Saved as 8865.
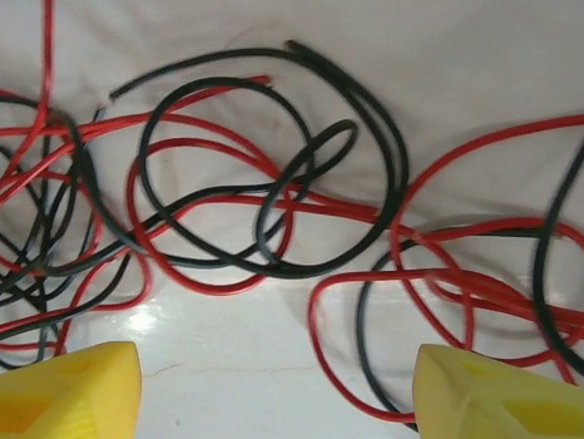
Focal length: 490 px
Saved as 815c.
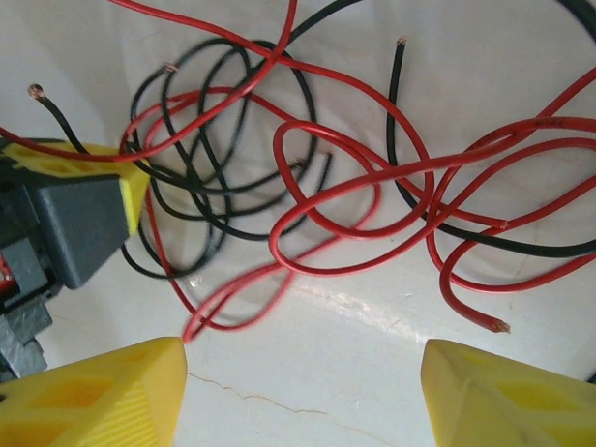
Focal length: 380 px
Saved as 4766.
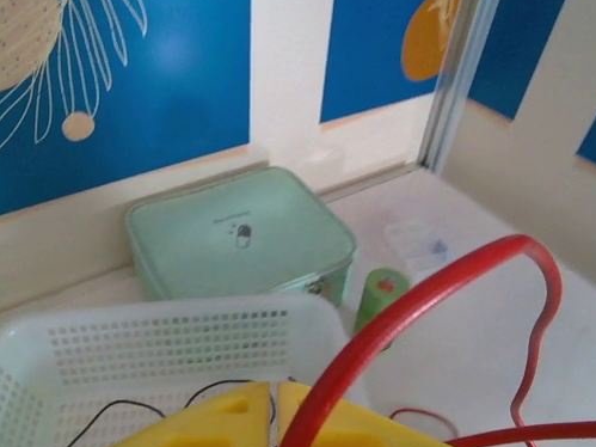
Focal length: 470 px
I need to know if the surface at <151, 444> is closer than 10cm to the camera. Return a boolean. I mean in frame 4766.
true
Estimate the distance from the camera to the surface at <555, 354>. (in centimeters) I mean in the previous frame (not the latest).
The camera sees the surface at <555, 354> at a depth of 14.1cm.
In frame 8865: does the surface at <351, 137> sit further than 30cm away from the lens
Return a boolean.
false
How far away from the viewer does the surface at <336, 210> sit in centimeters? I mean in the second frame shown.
The image puts the surface at <336, 210> at a depth of 17.0cm.
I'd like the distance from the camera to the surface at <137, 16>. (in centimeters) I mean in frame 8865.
Looking through the camera, the surface at <137, 16> is about 18.6cm away.
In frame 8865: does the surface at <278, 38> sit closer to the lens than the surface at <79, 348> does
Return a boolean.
true
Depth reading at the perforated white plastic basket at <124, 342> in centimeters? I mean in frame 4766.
The distance between the lens and the perforated white plastic basket at <124, 342> is 48.4cm.
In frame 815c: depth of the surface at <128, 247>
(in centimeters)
The camera is separated from the surface at <128, 247> by 23.1cm.
